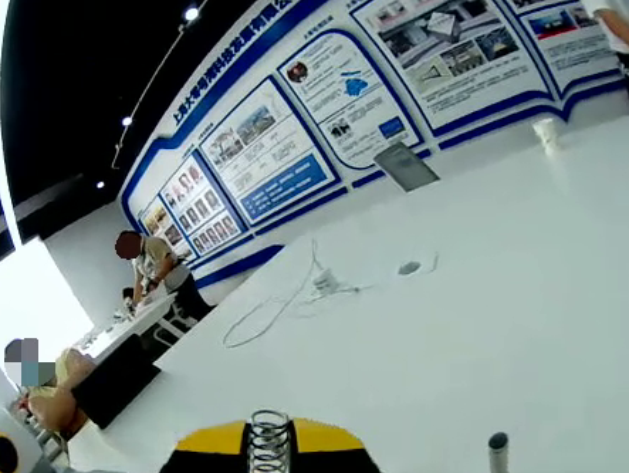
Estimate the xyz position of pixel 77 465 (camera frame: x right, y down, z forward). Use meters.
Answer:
(-0.461, 0.443, 0.314)

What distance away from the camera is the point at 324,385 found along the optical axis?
31.1 centimetres

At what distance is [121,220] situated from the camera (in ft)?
14.019

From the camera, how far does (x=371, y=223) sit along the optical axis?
0.883m

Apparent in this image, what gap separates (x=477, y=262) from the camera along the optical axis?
38.2 centimetres

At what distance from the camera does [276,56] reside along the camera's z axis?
2.101m

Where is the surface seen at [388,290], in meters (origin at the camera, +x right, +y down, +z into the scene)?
(0.117, 0.081, 0.453)

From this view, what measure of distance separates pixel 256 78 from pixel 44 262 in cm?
392.3

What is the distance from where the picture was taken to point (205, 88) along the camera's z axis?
2.529m

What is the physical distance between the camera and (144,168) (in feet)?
11.575

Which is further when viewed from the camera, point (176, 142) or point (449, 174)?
point (176, 142)

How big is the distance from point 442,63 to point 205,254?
11.397 ft

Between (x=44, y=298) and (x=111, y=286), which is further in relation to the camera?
(x=111, y=286)

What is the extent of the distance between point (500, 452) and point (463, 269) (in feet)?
1.039

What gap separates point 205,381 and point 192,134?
2995 mm

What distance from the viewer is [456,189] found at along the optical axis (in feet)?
2.479

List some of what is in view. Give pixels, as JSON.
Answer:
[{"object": "pin", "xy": [499, 462]}, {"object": "spring", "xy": [269, 456]}]

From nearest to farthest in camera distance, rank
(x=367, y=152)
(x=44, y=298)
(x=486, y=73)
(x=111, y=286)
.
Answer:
(x=486, y=73)
(x=367, y=152)
(x=44, y=298)
(x=111, y=286)
